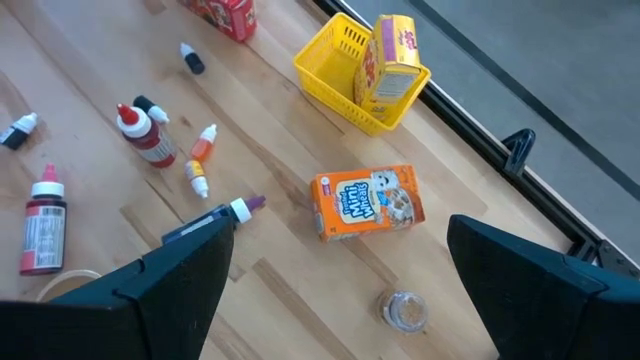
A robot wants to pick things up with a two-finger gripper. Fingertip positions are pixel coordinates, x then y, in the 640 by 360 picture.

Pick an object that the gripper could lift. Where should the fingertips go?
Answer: [[397, 340], [403, 283]]

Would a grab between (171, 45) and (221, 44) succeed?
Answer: No

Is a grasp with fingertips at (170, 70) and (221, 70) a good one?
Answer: Yes

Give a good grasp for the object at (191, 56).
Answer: [[179, 67], [203, 54]]

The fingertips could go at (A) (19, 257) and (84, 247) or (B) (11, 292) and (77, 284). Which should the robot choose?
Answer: A

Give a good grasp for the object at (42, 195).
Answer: [[16, 221], [90, 219]]

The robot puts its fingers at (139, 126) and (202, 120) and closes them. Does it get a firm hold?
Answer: No

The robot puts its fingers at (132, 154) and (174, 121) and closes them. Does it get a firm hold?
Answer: No

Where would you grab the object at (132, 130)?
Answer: [[115, 143], [161, 114]]

